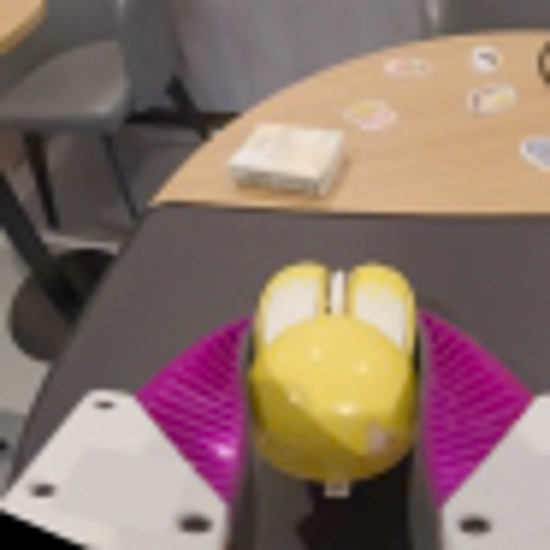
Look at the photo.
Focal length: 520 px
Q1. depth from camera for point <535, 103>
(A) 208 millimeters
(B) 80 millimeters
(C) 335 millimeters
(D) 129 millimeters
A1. C

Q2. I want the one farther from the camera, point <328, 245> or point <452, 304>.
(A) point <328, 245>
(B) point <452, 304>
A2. A

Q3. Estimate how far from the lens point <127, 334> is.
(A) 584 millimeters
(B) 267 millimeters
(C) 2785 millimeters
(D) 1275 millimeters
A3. B

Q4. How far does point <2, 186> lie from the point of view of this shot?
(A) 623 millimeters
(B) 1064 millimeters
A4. B

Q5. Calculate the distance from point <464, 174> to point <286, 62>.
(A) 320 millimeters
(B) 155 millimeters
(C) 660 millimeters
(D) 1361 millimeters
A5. D

